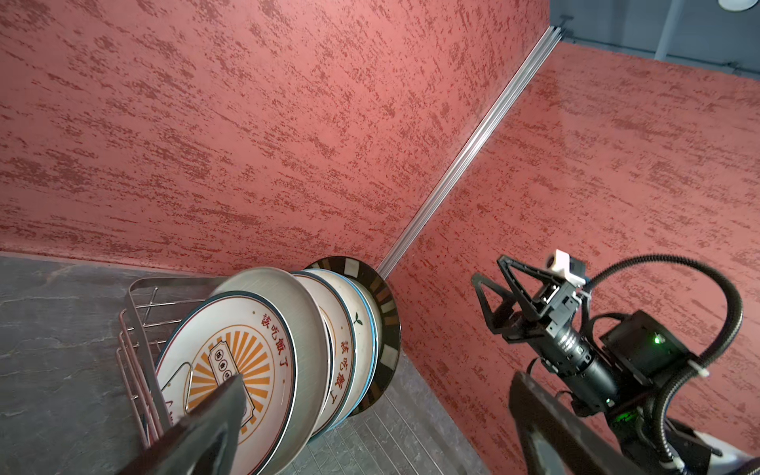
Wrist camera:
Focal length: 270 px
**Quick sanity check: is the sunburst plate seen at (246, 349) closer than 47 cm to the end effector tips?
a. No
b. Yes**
b. Yes

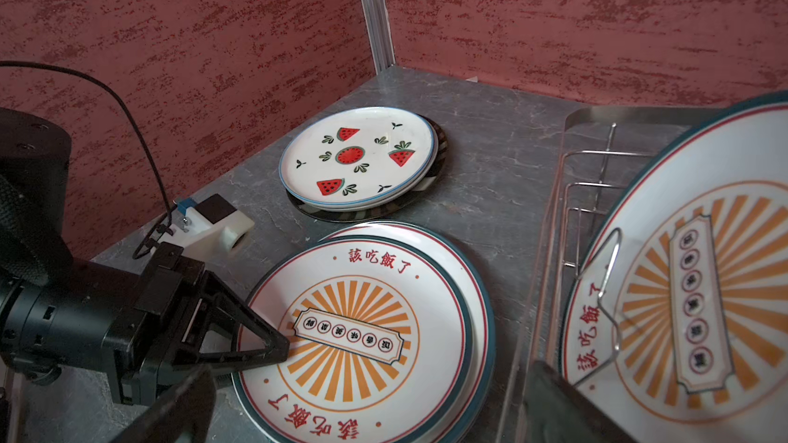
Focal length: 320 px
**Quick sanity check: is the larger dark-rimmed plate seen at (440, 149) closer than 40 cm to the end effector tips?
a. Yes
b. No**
a. Yes

